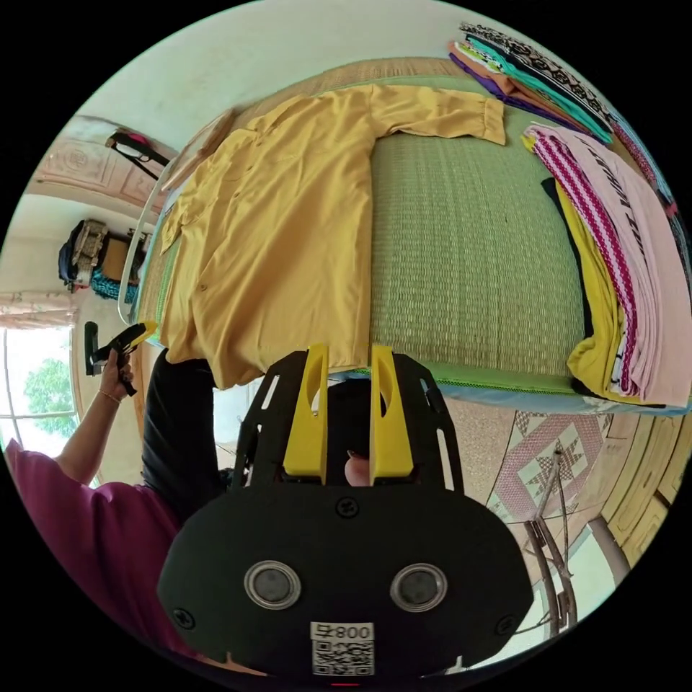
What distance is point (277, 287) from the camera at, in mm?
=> 333 mm
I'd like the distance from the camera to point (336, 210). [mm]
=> 302 mm
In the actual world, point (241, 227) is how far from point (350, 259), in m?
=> 0.300 m
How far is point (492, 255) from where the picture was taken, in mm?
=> 230 mm
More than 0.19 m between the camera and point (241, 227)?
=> Yes
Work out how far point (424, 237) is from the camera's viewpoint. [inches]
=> 10.3 in
